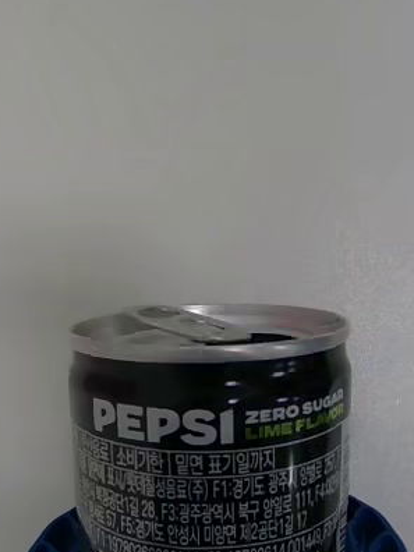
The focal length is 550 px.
Depth reading at the point at (207, 161)? -> 15.2 centimeters
Taking 20 centimeters as the threshold, is the point at (222, 18) beyond it from the camera? Answer yes or no. -> no
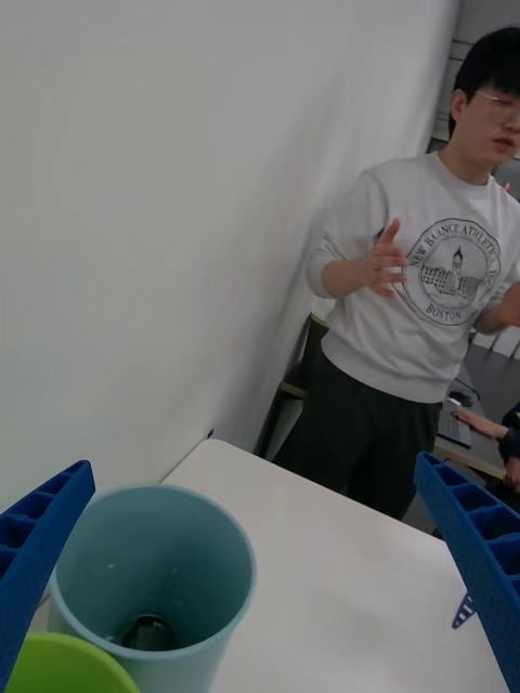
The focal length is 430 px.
Depth reading at the point at (403, 139)? -> 213.0 centimeters
Taking 50 centimeters as the threshold, is the point at (446, 178) beyond it from the camera? Answer yes or no. -> yes
